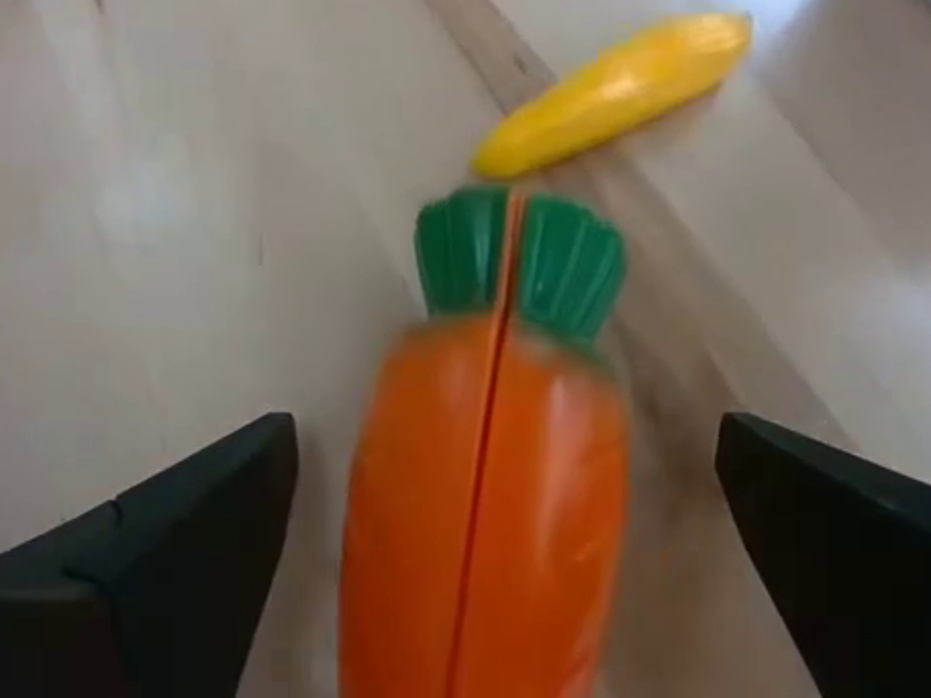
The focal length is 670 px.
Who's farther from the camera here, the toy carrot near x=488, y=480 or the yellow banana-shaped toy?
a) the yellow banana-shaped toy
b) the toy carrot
a)
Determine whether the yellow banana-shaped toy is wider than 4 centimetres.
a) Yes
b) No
b)
